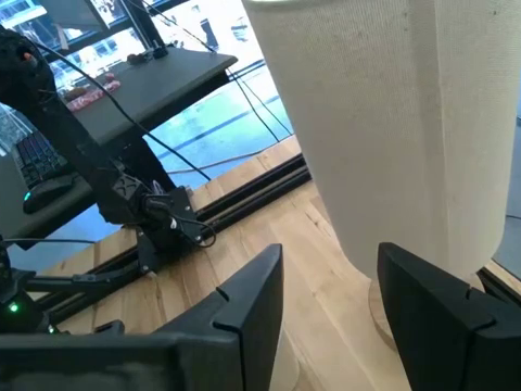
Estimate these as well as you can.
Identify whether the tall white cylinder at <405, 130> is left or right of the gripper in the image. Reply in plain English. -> Relative to my fingers, the tall white cylinder at <405, 130> is on my right.
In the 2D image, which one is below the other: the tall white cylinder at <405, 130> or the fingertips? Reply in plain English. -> In the 2D image, the fingertips are below the tall white cylinder at <405, 130>.
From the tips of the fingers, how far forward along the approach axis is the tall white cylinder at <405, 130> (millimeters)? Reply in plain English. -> For the fingertips to be even with the tall white cylinder at <405, 130>, the arm must advance 90 millimeters.
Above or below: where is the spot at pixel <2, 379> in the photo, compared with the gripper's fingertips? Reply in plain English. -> The spot at pixel <2, 379> appears below the gripper's fingertips in the photo.
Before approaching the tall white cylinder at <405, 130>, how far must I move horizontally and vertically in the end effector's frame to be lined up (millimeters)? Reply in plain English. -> To center the tall white cylinder at <405, 130> on the tool axis, the gripper moves 43 millimeters right and 23 millimeters up.
